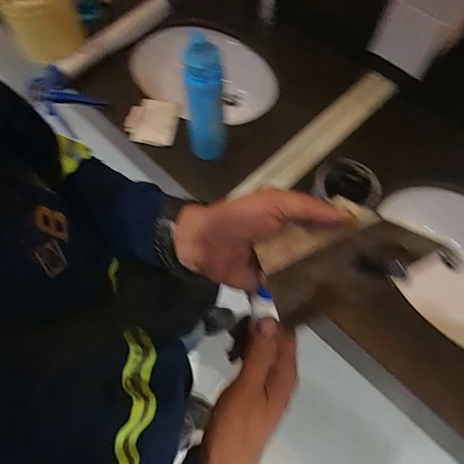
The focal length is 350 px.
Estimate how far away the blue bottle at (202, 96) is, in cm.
68.6
